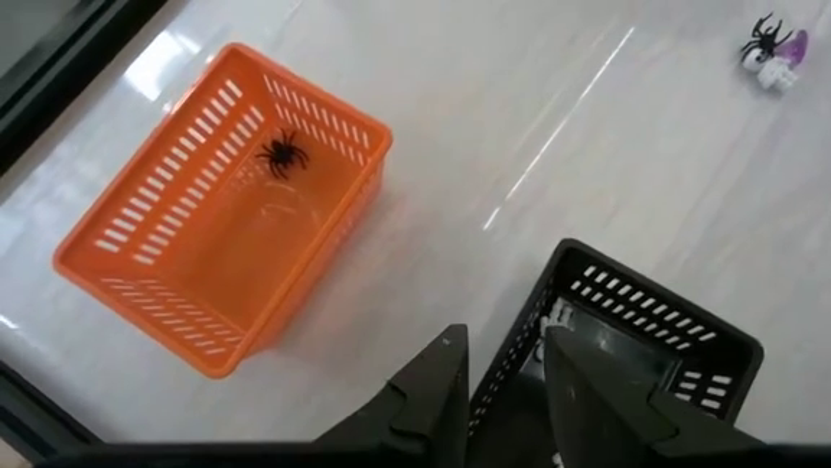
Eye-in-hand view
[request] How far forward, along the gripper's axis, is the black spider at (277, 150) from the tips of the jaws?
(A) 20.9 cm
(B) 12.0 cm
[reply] (A) 20.9 cm
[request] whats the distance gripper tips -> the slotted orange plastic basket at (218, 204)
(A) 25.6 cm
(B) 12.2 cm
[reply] (A) 25.6 cm
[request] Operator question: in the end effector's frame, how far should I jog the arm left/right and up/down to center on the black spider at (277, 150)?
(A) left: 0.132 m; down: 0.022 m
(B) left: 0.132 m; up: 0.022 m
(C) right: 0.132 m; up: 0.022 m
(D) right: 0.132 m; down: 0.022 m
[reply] (B) left: 0.132 m; up: 0.022 m
